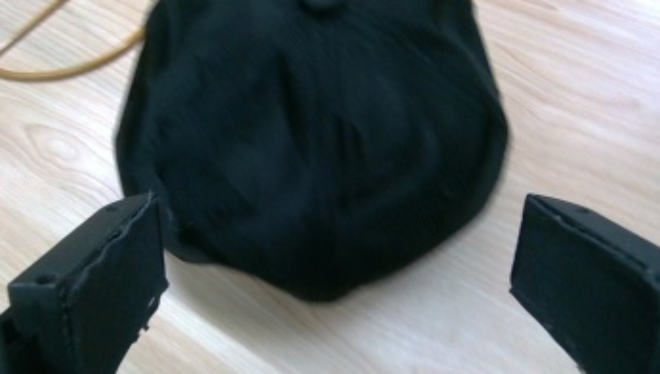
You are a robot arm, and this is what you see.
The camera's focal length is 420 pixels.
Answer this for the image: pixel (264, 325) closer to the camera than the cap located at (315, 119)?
No

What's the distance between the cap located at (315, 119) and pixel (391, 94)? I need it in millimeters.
The actual distance between the cap located at (315, 119) and pixel (391, 94) is close to 29 mm.

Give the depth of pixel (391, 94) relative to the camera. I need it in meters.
Pixel (391, 94) appears at a camera distance of 0.148 m.

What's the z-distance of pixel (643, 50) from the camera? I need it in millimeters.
From the viewpoint of this photo, pixel (643, 50) is 314 mm away.

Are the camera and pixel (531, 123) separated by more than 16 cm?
Yes

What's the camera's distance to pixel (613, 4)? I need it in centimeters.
Pixel (613, 4) appears at a camera distance of 33.4 cm.

